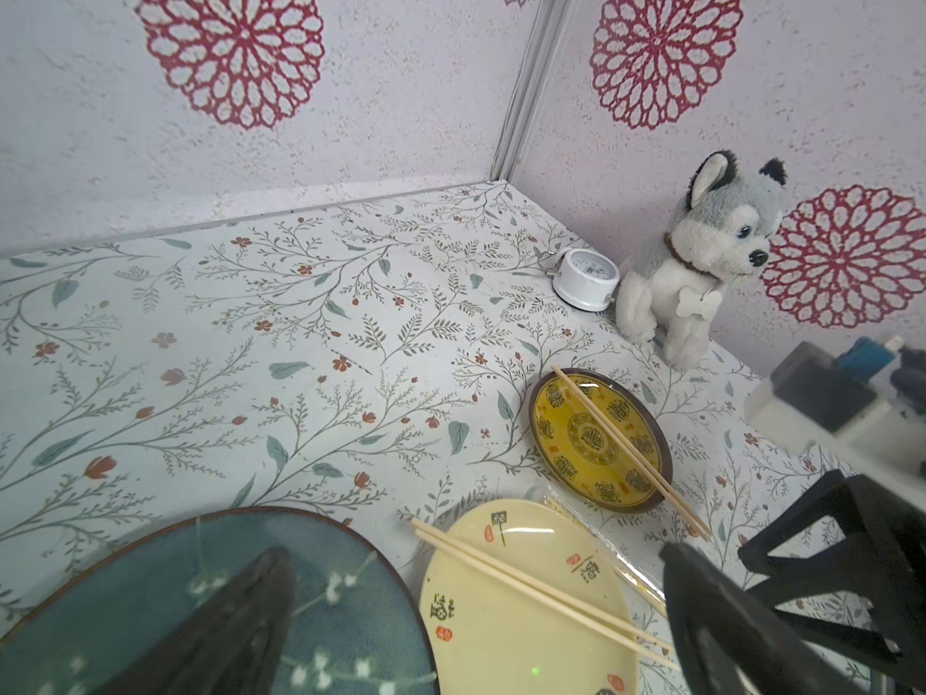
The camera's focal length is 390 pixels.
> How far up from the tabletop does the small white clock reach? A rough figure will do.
~5cm
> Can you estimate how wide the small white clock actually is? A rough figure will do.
~8cm
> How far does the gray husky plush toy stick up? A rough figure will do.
~21cm
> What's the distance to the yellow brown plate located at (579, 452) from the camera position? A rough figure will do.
~38cm
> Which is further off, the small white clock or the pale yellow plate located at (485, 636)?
the small white clock
